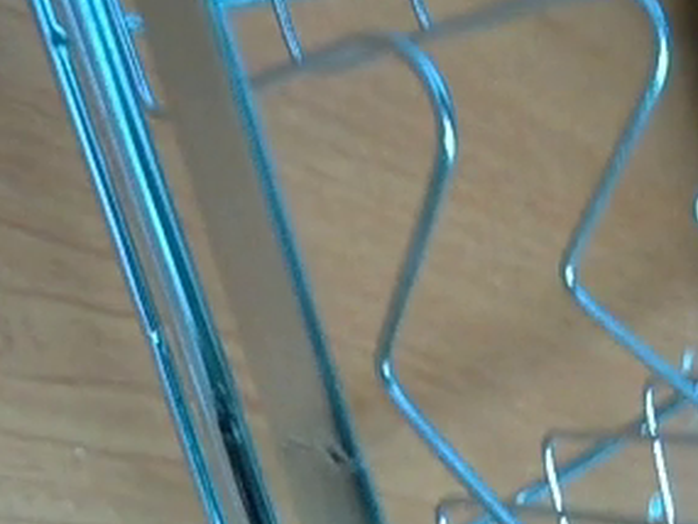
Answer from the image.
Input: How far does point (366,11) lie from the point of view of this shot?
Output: 209 millimeters
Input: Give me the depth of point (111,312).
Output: 178 millimeters
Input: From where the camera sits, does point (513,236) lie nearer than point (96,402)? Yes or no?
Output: No
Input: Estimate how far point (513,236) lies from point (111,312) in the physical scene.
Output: 99 millimeters
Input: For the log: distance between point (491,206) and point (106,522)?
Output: 111 millimeters
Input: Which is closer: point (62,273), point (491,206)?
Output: Point (62,273)
